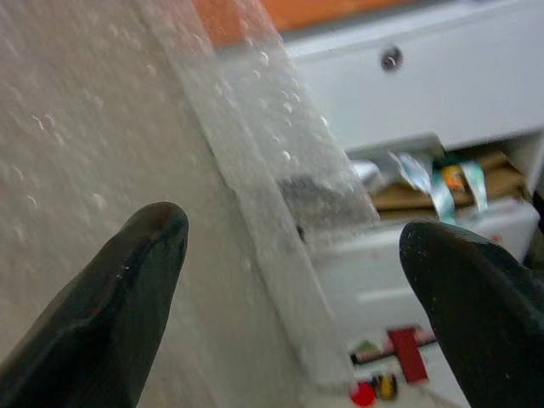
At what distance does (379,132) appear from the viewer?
1.309ft

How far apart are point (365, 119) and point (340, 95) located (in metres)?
0.04

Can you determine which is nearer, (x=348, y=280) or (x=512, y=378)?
(x=512, y=378)

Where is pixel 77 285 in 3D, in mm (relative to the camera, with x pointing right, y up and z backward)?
(-36, -15, -63)

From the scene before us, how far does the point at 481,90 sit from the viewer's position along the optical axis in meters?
0.37

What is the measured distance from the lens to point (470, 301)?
71 millimetres

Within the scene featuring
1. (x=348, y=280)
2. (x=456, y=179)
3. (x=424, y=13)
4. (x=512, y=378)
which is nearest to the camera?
(x=512, y=378)

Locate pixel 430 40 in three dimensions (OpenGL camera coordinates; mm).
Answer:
(155, 162, -337)

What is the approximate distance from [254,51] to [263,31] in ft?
0.06

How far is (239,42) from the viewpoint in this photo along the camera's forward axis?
0.31 m

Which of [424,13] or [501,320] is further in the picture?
[424,13]

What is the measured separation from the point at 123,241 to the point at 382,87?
35.2 centimetres

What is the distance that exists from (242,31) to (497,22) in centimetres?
24.6

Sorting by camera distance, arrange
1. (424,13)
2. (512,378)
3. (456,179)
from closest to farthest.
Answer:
1. (512,378)
2. (424,13)
3. (456,179)

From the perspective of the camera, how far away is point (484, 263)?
69mm

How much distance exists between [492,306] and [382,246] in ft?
1.54

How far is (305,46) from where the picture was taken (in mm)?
329

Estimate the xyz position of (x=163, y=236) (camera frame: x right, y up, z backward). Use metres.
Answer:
(-0.026, -0.008, -0.082)

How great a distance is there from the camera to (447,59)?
35.0 cm

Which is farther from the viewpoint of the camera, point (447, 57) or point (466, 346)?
point (447, 57)

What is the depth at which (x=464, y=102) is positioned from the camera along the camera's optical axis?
0.38m

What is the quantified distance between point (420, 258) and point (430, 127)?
355 mm

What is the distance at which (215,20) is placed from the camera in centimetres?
29.5
